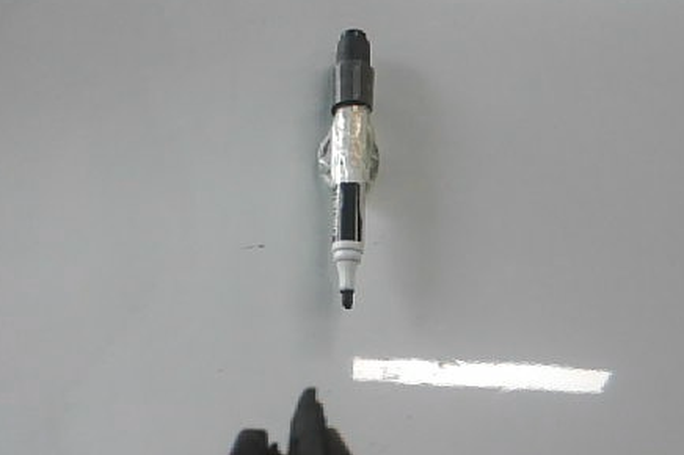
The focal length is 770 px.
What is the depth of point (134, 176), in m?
0.381
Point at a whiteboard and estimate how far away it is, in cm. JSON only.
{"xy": [22, 281], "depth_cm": 37.2}
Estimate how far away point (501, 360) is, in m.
0.366
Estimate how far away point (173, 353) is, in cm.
36.7
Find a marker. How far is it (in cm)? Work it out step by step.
Pixel: (349, 170)
Endpoints: (348, 30), (348, 308)
Span in pixels = 308 − 30 = 278 px
Actual span ≈ 13.5 cm
Depth = focal length × actual span / span in pixels = 770 × 13.5 / 278 = 37.4 cm
